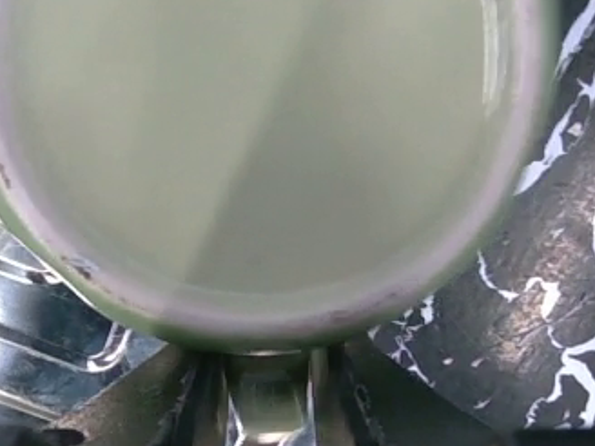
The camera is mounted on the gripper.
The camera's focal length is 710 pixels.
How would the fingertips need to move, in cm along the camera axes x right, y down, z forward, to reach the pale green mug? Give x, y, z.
[-0.2, -4.1, -6.3]
